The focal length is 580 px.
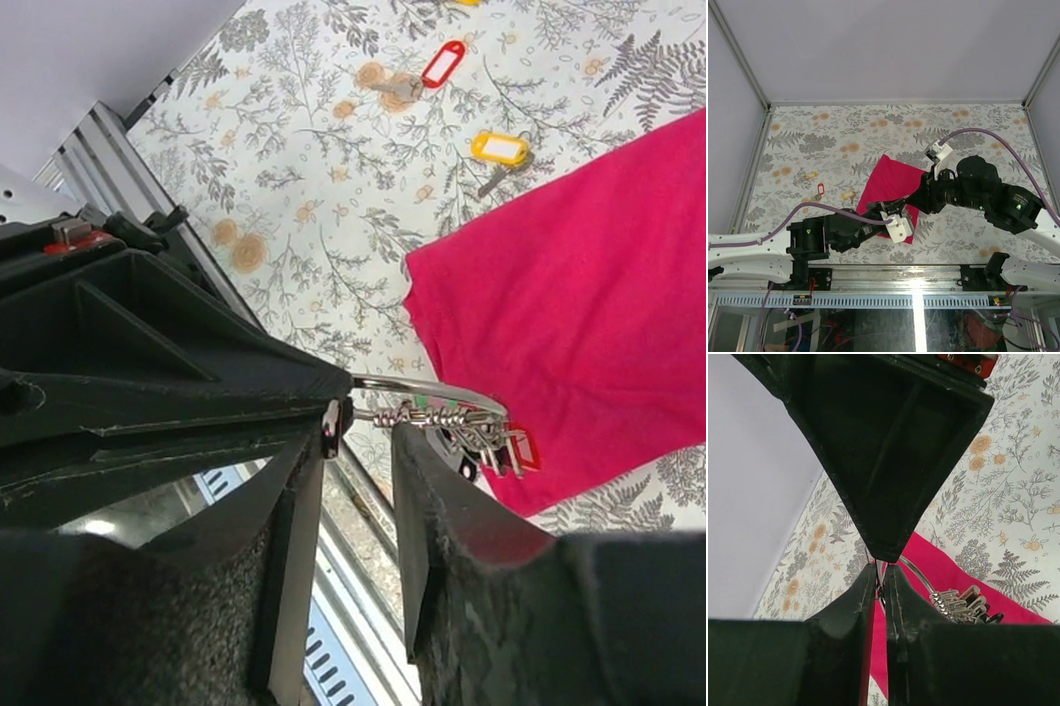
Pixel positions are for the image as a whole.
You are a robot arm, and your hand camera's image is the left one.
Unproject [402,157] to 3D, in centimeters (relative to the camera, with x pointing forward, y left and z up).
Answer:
(50.3, -4.3, 17.0)

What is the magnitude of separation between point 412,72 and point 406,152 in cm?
8.0

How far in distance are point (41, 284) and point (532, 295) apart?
0.335 m

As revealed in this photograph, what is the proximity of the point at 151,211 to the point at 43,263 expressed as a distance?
50.0 cm

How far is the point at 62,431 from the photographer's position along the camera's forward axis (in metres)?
0.131

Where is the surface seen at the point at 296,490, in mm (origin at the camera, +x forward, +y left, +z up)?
(99, 10, -24)

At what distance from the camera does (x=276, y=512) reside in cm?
8.8

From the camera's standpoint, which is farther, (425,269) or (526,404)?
(425,269)

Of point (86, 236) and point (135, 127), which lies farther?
point (135, 127)

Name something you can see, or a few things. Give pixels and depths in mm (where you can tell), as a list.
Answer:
- magenta cloth (652, 250): 387 mm
- keyring (452, 423)

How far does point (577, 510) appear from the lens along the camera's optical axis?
0.384 m

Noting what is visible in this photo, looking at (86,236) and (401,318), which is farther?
(401,318)

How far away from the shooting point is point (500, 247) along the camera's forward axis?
0.426 metres

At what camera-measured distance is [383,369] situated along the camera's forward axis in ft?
1.529

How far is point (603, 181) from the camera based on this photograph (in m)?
0.415

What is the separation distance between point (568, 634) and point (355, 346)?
451 millimetres

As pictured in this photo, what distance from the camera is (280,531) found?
0.256 feet

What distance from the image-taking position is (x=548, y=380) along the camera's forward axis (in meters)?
0.393
